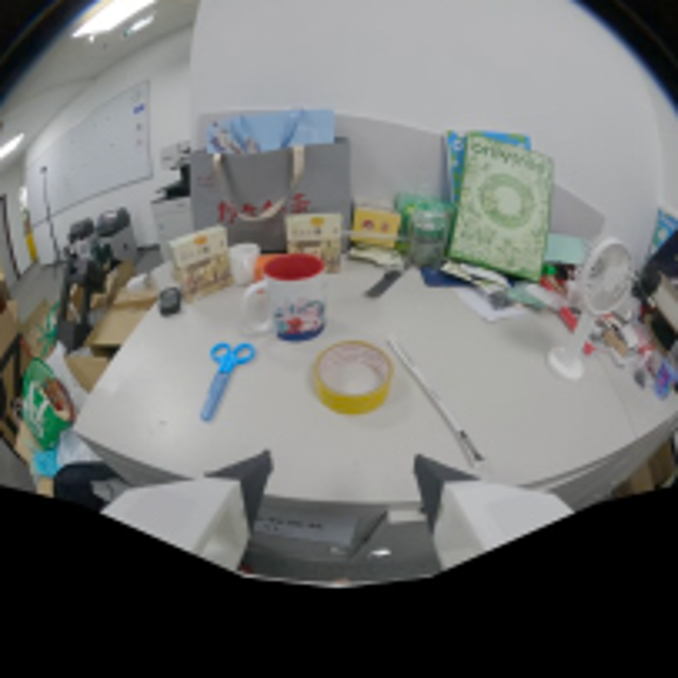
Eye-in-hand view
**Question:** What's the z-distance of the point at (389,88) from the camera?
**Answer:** 44.1 centimetres, roughly.

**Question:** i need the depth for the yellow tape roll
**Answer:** Looks like 34.6 centimetres.

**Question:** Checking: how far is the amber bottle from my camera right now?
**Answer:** I don't see the amber bottle anywhere in the frame.

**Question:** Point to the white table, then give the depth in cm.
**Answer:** (516,402), 30.6 centimetres

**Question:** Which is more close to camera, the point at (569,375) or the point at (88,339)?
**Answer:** The point at (569,375), by the look of it.

